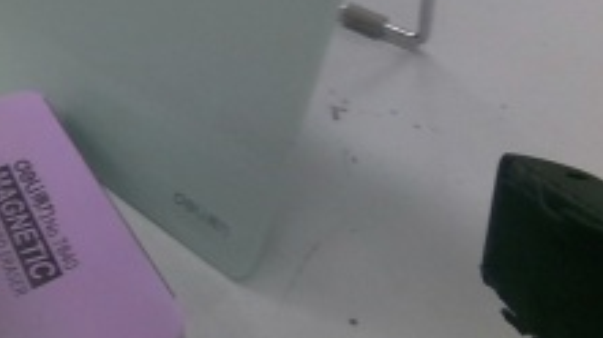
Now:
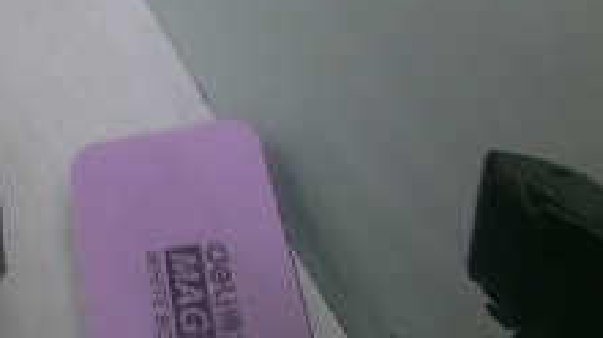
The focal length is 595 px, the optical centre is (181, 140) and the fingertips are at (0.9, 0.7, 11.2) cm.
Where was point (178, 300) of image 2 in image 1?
out of view
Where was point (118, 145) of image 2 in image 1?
out of view
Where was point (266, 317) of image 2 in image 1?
[66, 188]
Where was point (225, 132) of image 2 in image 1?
[13, 100]
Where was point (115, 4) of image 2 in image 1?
out of view
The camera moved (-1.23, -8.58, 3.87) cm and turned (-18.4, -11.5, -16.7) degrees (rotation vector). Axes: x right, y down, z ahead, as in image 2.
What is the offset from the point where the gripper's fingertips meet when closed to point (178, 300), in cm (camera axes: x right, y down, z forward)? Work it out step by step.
Same point in image 1: out of view, so can't triangulate
Depth by eye ~ 13.5 cm
Right of the camera = (x - centre x) * depth / focal length = (178 - 181) * 13.5 / 595 = -0.1 cm
Down from the camera = (y - centre y) * depth / focal length = (300 - 140) * 13.5 / 595 = 3.6 cm
From the fingertips = (right, down, depth) - fingertips = (-0.1, 3.6, 13.5) - (0.9, 0.7, 11.2) = (-1.0, 2.9, 2.3) cm
Would the fingertips close on that exact spot? no
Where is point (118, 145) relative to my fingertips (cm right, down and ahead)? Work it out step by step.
Same point in image 1: out of view, so can't triangulate
Depth by eye ~ 15.5 cm
Right of the camera = (x - centre x) * depth / focal length = (118 - 181) * 15.5 / 595 = -1.6 cm
Down from the camera = (y - centre y) * depth / focal length = (145 - 140) * 15.5 / 595 = 0.1 cm
From the fingertips = (right, down, depth) - fingertips = (-1.6, 0.1, 15.5) - (0.9, 0.7, 11.2) = (-2.5, -0.6, 4.3) cm
Would the fingertips close on that exact spot? no
